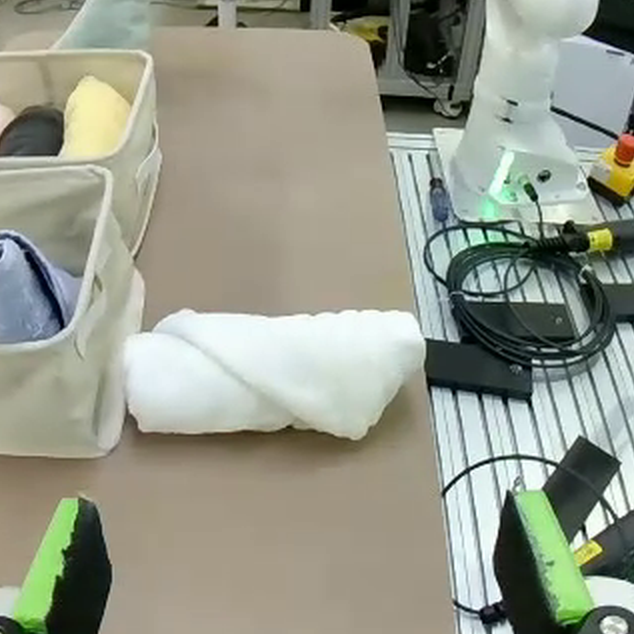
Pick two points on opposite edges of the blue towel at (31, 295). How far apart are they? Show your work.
Real span: about 6.9 cm
Edges: (31, 243), (31, 341)
Apparent span = 341 - 243 = 98 px
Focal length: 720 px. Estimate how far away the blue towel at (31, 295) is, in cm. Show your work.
Depth = focal length * real span / apparent span = 720 * 6.9 / 98 = 50.7 cm
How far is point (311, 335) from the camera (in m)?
0.562
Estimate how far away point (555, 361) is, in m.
0.831
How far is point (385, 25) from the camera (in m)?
2.657
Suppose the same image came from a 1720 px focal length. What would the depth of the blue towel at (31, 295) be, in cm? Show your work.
Depth = focal length * real span / apparent span = 1720 * 6.9 / 98 = 121.1 cm
